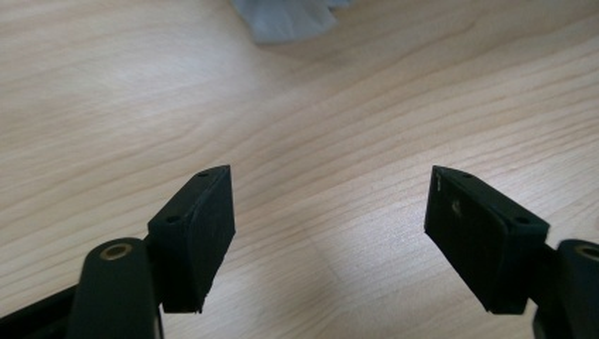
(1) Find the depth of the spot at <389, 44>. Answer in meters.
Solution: About 0.163 m
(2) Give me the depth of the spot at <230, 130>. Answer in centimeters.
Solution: About 15.8 cm
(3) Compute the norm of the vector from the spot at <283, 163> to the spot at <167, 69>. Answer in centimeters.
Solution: About 7.6 cm
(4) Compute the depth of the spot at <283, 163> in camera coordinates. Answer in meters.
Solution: About 0.160 m
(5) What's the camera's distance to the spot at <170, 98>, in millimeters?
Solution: About 156 mm
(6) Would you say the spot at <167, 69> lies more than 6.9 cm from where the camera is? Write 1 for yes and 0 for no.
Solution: 1
